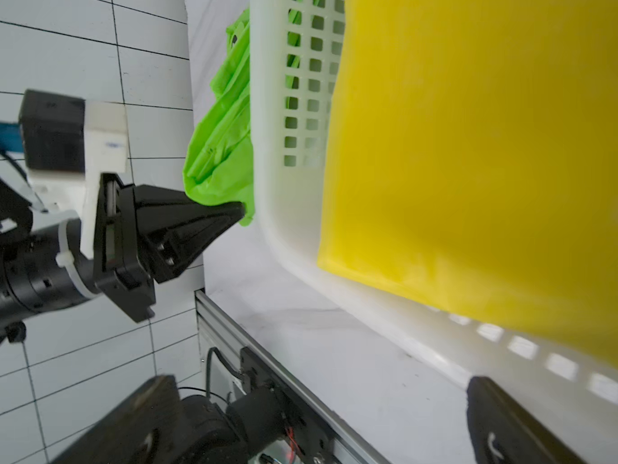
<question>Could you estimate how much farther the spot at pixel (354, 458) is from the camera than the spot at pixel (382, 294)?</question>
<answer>18.4 cm</answer>
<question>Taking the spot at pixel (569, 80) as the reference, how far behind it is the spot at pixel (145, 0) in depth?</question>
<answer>40.9 cm</answer>
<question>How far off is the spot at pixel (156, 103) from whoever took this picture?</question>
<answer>52.9 cm</answer>
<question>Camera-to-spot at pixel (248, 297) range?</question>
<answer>45.3 cm</answer>
